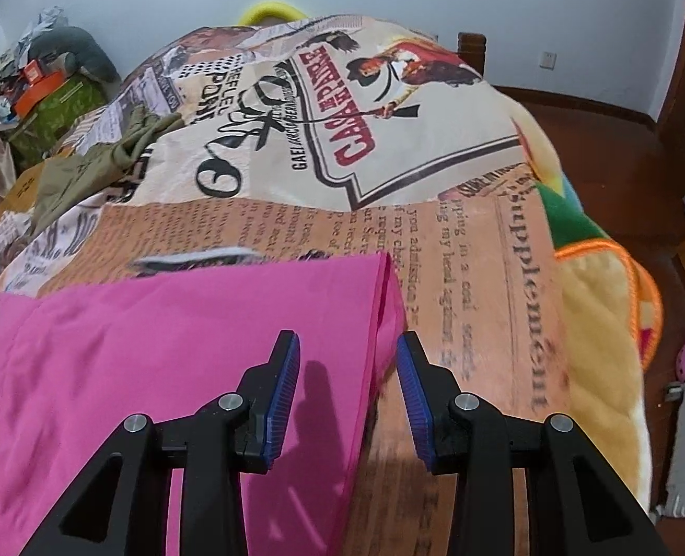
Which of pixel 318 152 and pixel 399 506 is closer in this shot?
pixel 399 506

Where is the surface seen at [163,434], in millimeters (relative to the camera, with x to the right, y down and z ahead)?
(-47, 42, 69)

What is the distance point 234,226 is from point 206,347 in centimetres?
11.0

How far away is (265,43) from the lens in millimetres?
460

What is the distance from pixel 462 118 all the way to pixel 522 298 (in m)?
0.164

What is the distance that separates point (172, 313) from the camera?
0.169 m

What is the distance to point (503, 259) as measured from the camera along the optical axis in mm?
182

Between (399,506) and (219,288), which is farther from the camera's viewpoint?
(219,288)

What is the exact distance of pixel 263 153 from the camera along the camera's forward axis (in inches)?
10.52

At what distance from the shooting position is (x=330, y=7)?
38.27 inches

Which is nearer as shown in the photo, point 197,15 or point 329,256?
point 329,256

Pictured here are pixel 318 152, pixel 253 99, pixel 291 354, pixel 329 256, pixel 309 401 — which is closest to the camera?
pixel 291 354

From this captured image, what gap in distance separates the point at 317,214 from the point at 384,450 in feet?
0.564

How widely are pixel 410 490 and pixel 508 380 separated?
75 millimetres

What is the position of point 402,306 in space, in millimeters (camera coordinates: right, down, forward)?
(34, 16, 182)

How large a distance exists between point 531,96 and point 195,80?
5.059 ft

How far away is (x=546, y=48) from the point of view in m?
0.995

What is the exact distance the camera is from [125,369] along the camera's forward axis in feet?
0.478

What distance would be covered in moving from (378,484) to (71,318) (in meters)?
0.224

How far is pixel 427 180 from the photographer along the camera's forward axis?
8.85 inches

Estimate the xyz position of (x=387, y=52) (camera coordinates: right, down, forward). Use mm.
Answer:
(54, -268, 314)

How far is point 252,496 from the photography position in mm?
111

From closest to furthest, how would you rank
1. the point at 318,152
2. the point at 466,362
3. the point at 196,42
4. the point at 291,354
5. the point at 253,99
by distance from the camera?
the point at 291,354 → the point at 466,362 → the point at 318,152 → the point at 253,99 → the point at 196,42
